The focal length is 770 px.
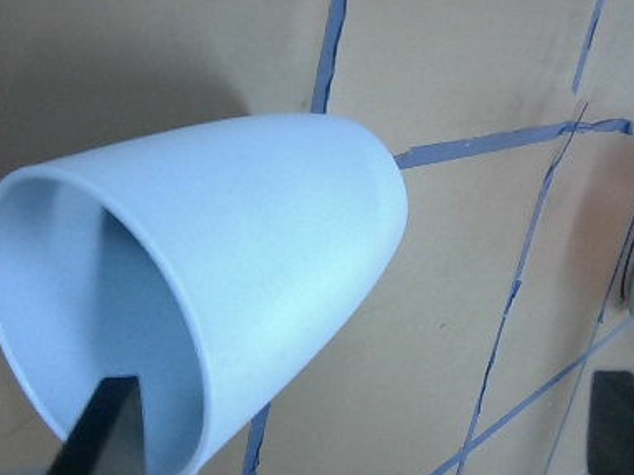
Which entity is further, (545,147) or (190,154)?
(545,147)

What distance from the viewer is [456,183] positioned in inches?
15.25

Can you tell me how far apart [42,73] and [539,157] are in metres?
0.336

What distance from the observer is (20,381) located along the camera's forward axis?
201mm

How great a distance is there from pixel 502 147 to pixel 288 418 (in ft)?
0.601

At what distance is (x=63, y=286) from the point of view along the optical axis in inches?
8.17

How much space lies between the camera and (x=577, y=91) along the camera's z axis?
467 mm

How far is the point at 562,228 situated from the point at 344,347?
9.63 inches

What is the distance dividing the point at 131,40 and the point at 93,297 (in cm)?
7.1

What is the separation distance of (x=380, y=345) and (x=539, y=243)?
17.7cm

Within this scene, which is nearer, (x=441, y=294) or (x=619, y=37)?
(x=441, y=294)

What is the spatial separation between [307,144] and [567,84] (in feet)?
0.959

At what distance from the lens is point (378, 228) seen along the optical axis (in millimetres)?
223

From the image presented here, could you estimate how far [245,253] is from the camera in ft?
0.574

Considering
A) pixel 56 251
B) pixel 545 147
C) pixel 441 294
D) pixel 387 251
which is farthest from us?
pixel 545 147

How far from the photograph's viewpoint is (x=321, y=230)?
0.197m

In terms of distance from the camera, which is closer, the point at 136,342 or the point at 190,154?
the point at 190,154

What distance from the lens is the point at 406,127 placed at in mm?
332

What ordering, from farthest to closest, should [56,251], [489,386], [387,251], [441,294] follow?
[489,386], [441,294], [387,251], [56,251]

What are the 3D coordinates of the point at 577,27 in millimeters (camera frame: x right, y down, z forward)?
(147, -119, 431)

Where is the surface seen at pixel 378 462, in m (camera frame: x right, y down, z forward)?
(0.035, 0.128, 0.446)

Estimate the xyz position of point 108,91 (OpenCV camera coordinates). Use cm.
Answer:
(-5.6, -3.9, 20.7)

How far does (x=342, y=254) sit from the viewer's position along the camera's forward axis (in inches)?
8.06
